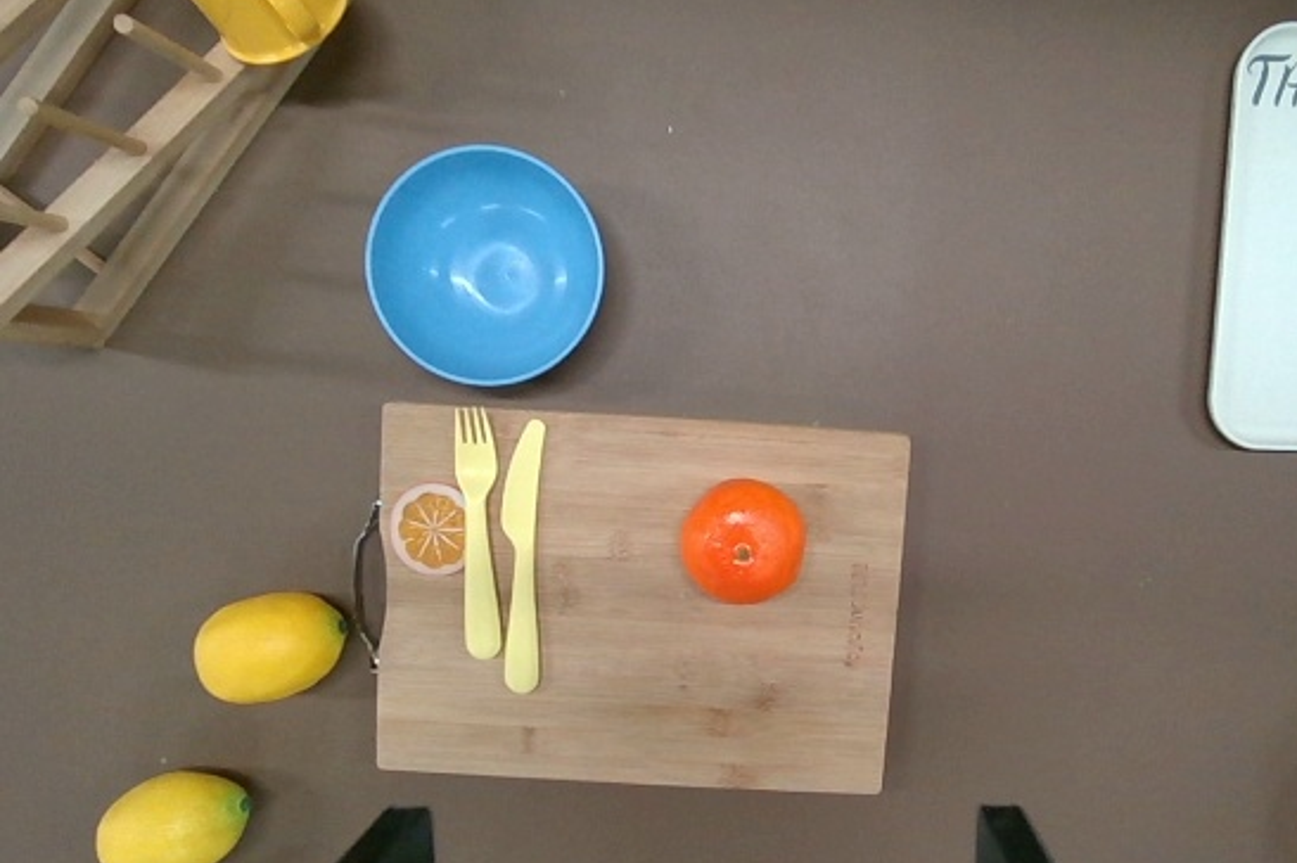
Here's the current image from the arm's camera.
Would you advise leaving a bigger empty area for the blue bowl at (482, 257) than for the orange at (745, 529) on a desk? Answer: yes
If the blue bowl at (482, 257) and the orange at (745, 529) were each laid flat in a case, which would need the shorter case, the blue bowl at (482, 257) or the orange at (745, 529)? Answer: the orange
